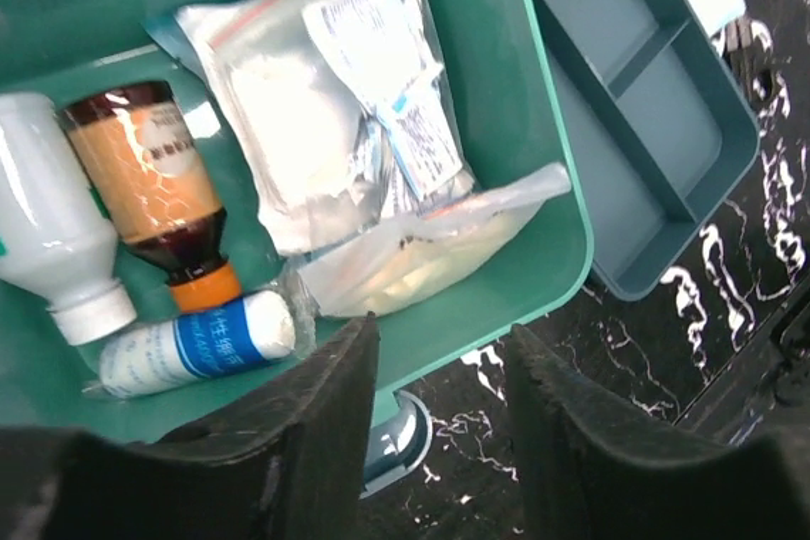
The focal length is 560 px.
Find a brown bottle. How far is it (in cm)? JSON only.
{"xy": [131, 138], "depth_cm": 21.7}
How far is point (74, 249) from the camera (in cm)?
21.9
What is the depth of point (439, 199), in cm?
23.9
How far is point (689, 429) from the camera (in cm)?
43.9
